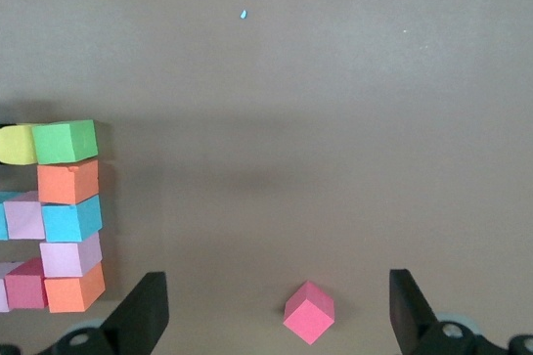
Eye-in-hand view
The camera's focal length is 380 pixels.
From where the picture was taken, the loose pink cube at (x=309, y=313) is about 60.0cm away.
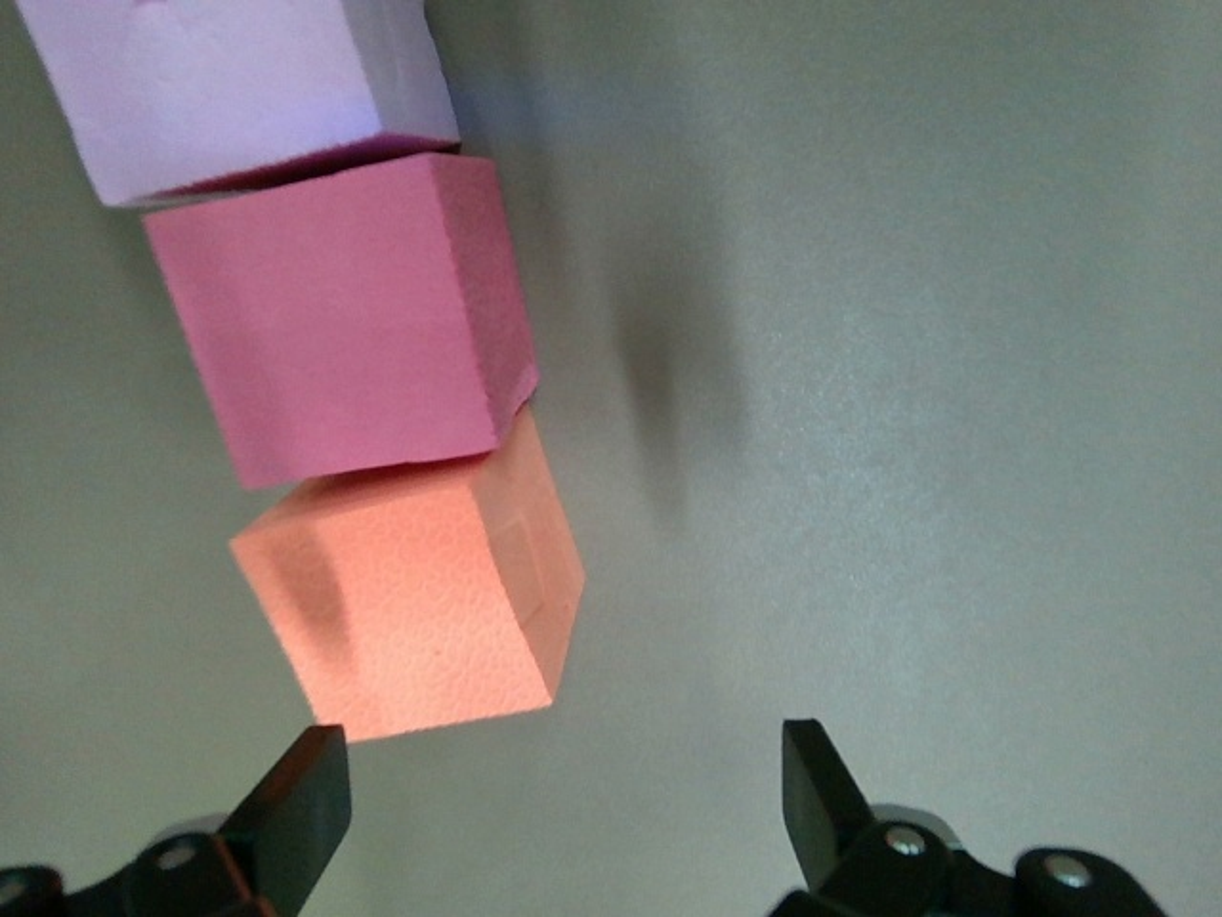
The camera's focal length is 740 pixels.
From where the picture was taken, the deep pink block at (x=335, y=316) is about 14.5cm away.
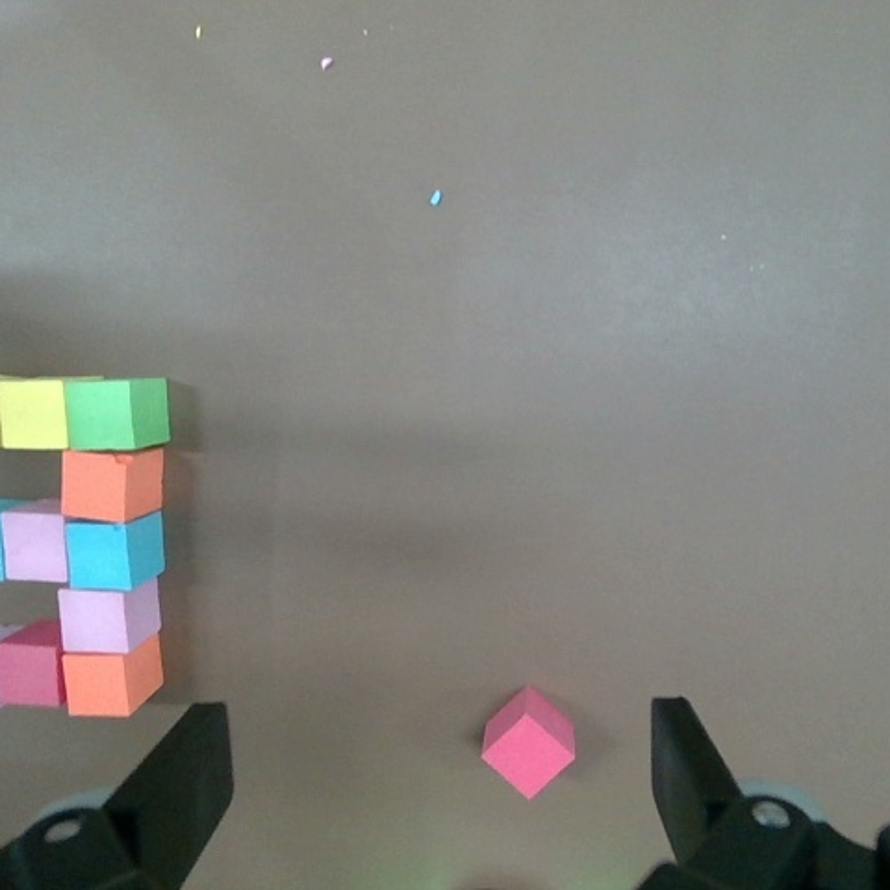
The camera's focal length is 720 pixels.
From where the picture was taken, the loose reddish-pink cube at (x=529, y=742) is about 63.0cm away.
